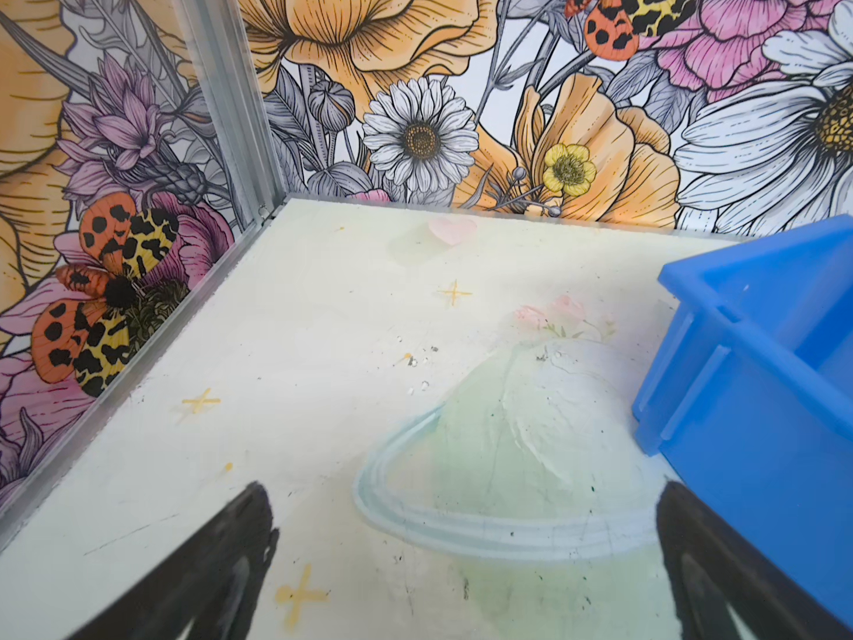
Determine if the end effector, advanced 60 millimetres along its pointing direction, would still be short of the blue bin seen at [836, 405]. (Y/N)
N
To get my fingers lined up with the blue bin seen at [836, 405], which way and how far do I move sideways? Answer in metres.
right by 0.136 metres
